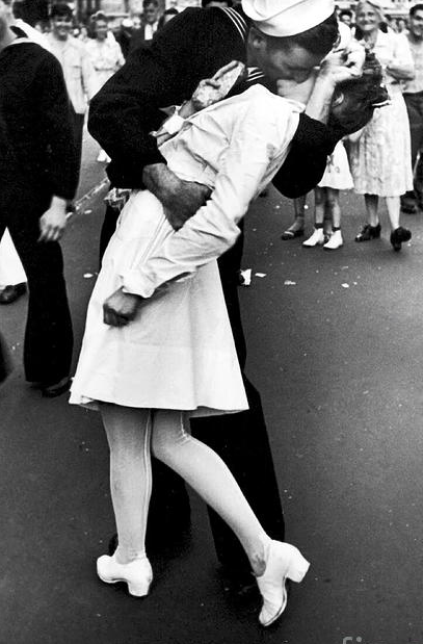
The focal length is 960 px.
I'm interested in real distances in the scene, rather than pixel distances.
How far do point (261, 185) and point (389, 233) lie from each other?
21.3 ft

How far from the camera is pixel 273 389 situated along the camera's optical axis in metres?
4.96

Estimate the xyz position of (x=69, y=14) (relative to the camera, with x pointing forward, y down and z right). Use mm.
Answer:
(13568, -4397, -2037)

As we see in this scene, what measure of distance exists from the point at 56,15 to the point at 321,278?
787 centimetres

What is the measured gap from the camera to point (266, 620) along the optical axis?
9.44 feet

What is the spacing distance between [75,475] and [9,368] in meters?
1.38

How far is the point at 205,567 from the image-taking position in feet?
10.6

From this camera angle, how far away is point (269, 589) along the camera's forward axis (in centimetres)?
290

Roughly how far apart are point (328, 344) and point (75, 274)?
2.56 metres

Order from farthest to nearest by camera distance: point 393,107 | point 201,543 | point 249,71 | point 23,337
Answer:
point 393,107 > point 23,337 > point 201,543 > point 249,71

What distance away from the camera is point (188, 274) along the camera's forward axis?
2.43 meters

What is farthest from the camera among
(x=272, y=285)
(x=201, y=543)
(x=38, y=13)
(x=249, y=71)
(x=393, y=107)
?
(x=38, y=13)

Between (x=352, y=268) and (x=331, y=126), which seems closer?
(x=331, y=126)

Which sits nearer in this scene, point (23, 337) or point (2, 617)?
point (2, 617)

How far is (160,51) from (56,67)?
1862mm

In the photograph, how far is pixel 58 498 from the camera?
3.75m

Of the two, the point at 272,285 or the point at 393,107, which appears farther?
the point at 393,107

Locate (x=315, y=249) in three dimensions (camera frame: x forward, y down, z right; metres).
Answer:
(8.17, -0.62, 0.89)

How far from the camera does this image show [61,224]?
4.60 metres

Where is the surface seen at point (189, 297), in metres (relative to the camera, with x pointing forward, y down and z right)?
(2.59, -0.07, -0.06)

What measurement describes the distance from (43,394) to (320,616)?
2329mm

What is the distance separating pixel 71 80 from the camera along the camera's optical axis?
1365 cm

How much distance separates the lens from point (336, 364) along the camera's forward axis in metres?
5.33
